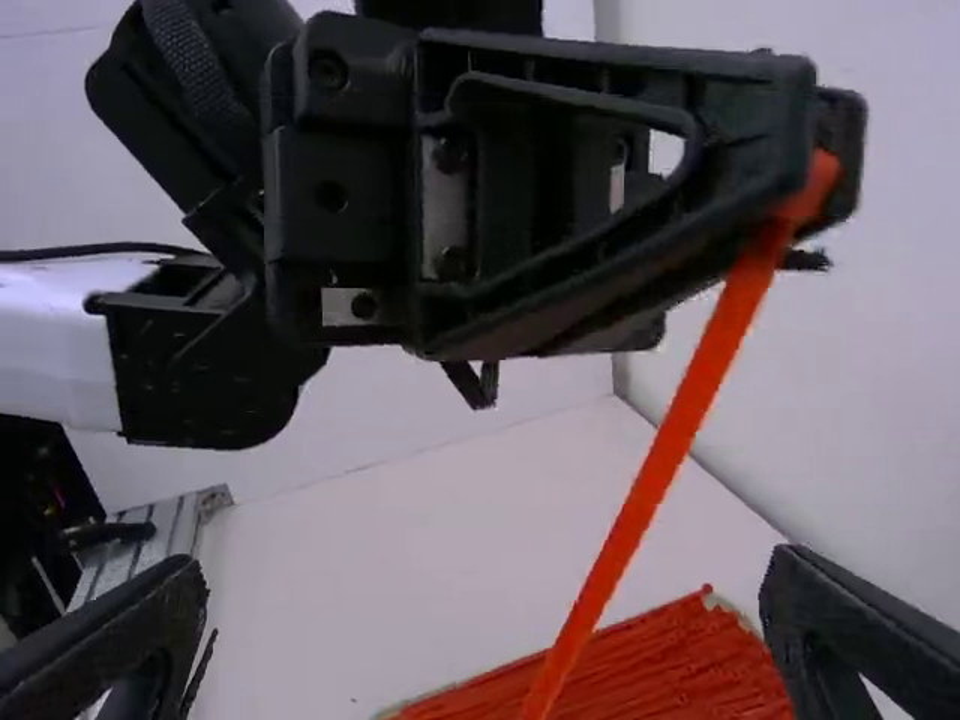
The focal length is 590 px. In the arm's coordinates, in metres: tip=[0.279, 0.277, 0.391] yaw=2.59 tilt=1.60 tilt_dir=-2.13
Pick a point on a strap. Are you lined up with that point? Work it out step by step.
Strap: pixel (752, 276)
Going straight down, the gripper lands: below the image
Error right in the image ≈ 0.042 m
Error up in the image ≈ 0.005 m
Image right, in the arm's axes = (cos(yaw), sin(yaw)) = (cos(2.59), sin(2.59)) = (-0.852, 0.524)
Image up, in the arm's axes = (-sin(yaw), cos(yaw)) = (-0.524, -0.852)
Move = error right · image right + error up · image up = 0.042 · (-0.852, 0.524) + 0.005 · (-0.524, -0.852) = (-0.038, 0.018) m
Goal = tip + move = (0.279, 0.277) + (-0.038, 0.018) = (0.241, 0.295) m
Distance to move = √((-0.038)² + 0.018²) = 0.042 m
Lined up (within 0.02 m)? 0.042 ≥ 0.02, so no
